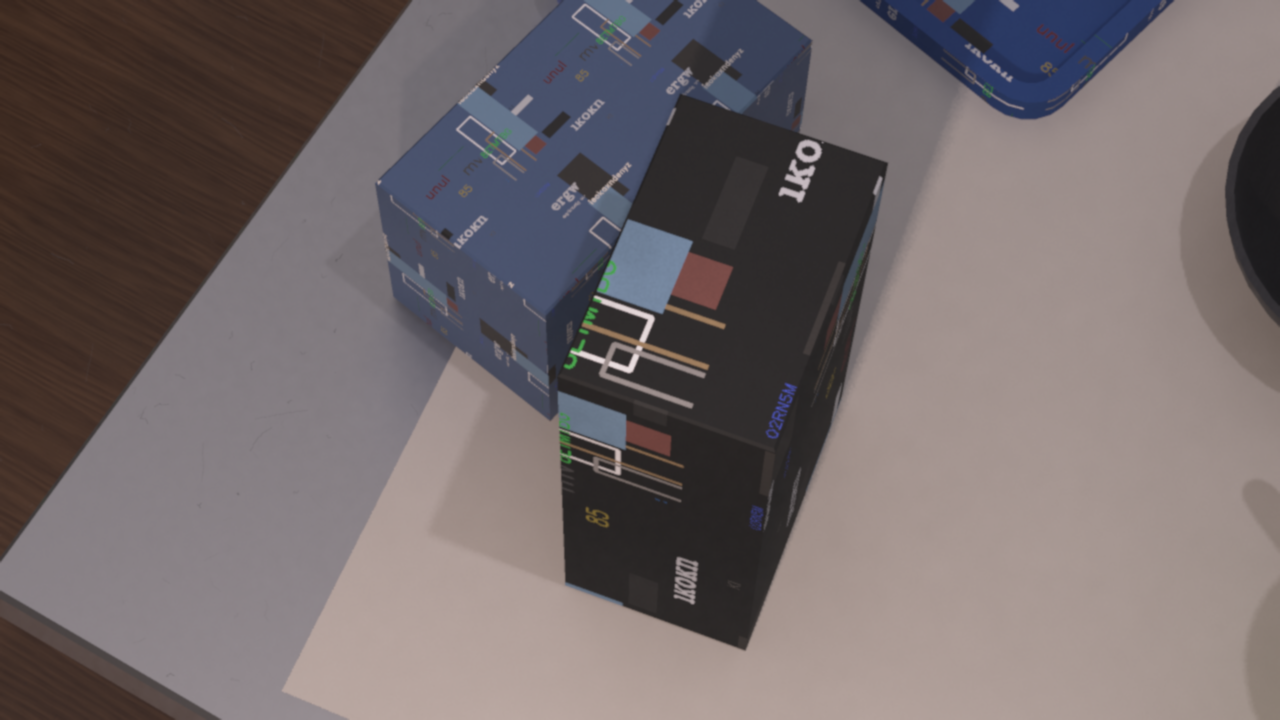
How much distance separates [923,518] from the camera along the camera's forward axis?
83.7cm

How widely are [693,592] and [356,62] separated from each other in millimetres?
1152

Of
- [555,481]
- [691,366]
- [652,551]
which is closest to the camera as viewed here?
[691,366]

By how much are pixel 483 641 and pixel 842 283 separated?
191mm

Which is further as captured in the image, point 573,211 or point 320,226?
point 320,226

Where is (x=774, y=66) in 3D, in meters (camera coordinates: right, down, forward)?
(0.042, -0.092, 0.816)

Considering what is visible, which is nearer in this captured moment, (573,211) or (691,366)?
(691,366)

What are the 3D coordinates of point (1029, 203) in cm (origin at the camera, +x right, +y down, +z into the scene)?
(13.2, -5.3, 88.6)

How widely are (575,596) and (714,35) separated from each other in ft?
0.597

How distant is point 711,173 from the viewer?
708 mm

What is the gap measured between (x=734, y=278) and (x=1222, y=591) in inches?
8.98

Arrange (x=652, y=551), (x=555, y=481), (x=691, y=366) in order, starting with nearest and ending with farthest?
(x=691, y=366) → (x=652, y=551) → (x=555, y=481)

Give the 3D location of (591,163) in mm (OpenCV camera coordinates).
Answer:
(-15, -60, 800)

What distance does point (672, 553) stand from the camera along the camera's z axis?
76.5 centimetres

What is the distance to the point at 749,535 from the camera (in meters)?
0.731

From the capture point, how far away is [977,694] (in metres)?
0.812

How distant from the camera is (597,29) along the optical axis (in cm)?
82.1

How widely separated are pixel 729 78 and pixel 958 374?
128 mm

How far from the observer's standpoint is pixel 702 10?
2.704ft

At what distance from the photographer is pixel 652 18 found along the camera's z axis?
0.823 meters

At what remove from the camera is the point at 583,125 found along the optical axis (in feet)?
2.643

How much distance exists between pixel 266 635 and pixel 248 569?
2.3 centimetres

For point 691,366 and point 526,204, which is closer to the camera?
point 691,366
